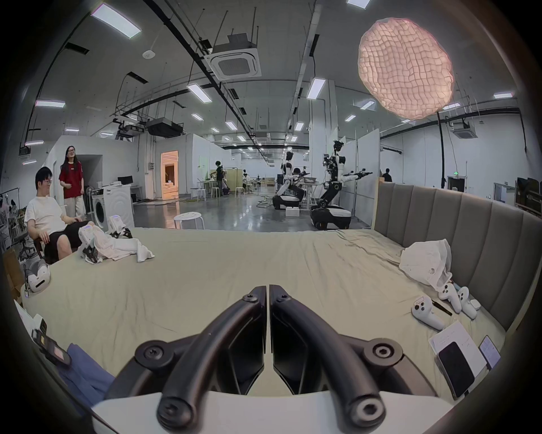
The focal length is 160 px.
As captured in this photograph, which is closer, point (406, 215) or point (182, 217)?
point (406, 215)

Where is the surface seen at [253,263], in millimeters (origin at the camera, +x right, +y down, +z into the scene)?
(-74, 185, 627)

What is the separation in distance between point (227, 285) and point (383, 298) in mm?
502

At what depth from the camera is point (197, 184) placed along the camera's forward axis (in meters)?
6.43

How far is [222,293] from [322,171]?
5712 millimetres

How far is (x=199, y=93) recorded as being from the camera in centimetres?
332.5

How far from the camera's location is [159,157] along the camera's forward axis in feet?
19.33

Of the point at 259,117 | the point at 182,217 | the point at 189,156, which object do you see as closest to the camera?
the point at 182,217

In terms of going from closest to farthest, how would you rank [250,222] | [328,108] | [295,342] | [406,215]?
[295,342]
[406,215]
[250,222]
[328,108]

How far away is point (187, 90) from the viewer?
333.5 centimetres

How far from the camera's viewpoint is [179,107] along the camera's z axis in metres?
5.17

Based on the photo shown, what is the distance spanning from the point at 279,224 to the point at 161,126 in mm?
6139

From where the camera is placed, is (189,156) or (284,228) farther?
(189,156)

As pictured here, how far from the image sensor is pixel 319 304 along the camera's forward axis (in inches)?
15.66

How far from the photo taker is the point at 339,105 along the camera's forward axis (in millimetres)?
5231

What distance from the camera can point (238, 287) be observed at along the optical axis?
473 mm

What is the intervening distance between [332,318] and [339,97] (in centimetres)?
743.1

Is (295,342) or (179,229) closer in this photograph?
(295,342)

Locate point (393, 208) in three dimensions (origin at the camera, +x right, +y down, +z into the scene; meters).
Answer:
(0.742, -0.054, 0.792)

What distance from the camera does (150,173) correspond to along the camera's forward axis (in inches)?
224.84

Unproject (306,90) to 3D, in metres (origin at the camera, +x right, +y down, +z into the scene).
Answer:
(1.404, -5.062, 4.988)

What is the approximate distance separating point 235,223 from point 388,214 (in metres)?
2.67

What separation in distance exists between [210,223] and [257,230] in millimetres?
1120
